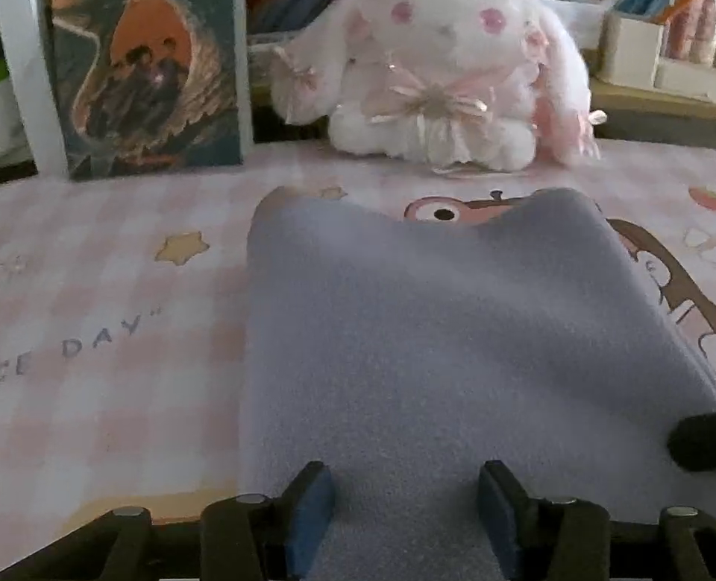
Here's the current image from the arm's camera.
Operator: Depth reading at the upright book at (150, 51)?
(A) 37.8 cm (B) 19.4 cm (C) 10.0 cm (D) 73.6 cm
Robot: (A)
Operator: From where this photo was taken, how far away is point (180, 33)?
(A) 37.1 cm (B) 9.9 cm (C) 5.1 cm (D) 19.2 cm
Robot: (A)
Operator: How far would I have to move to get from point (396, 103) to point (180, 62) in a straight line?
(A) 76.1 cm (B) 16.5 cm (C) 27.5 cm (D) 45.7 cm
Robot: (B)
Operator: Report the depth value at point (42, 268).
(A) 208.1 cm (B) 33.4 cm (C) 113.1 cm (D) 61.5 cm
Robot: (B)
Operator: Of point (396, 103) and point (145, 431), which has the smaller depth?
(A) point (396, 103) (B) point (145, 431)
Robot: (B)
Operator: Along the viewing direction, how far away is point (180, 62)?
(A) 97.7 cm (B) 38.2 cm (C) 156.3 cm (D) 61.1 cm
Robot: (B)
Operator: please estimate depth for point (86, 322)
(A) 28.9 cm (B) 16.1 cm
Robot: (A)
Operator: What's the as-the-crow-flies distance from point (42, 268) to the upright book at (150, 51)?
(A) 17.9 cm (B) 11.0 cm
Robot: (A)
